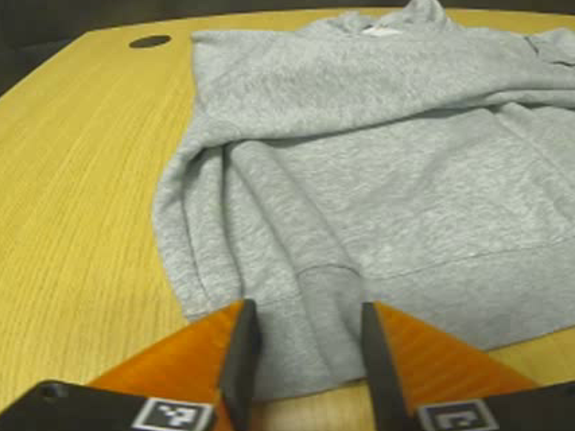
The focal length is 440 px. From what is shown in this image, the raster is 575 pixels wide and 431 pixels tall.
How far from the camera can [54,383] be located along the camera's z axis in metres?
0.09

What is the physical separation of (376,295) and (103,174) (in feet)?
0.61

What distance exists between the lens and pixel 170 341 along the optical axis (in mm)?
123

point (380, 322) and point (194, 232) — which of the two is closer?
point (380, 322)

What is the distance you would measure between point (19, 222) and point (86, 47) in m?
0.43

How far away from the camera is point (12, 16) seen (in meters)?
0.56

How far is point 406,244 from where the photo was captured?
19.3 centimetres

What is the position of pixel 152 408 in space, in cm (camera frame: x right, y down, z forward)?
(-2.9, 4.8, 8.2)

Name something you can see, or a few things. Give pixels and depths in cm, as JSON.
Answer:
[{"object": "bench", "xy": [20, 245], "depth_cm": 20.4}]

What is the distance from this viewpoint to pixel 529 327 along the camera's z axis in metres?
0.15

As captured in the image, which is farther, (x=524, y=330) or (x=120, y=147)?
(x=120, y=147)

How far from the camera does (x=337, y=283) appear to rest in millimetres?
171

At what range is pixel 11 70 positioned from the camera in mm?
637

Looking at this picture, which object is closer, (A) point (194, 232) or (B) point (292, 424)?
(B) point (292, 424)

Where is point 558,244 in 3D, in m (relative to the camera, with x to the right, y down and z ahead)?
(0.129, 0.020, 0.177)

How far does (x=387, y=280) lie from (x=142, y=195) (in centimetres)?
14.6

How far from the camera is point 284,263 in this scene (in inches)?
7.38

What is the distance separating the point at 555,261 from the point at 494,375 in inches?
4.07
